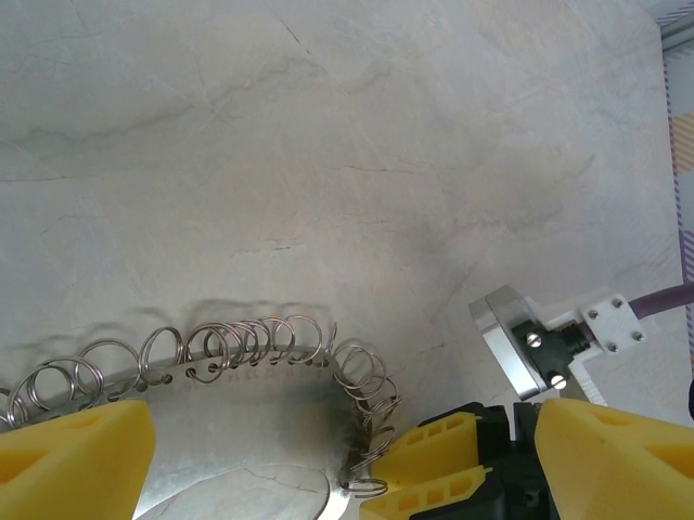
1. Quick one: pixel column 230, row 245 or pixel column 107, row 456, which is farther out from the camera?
Pixel column 230, row 245
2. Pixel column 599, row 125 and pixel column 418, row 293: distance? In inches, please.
13.2 in
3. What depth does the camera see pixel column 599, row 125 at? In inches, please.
17.6 in
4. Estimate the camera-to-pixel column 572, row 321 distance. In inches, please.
6.5 in
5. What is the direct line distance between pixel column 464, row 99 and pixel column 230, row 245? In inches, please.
8.4 in
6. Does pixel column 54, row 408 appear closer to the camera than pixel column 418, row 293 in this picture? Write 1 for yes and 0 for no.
1
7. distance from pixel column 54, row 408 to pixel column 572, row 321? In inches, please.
7.6 in
